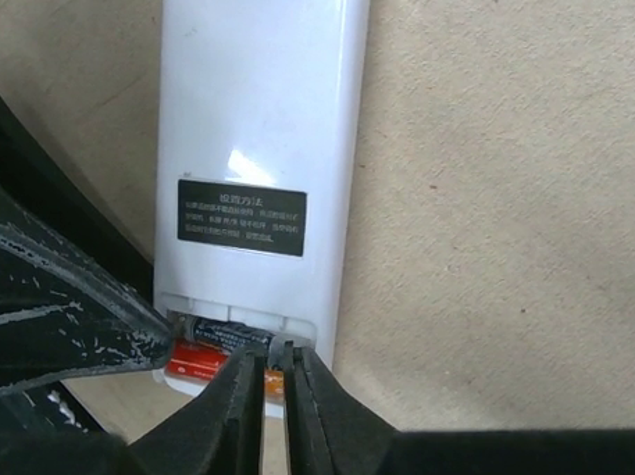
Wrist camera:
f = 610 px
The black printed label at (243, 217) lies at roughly 6 inches from the camera.
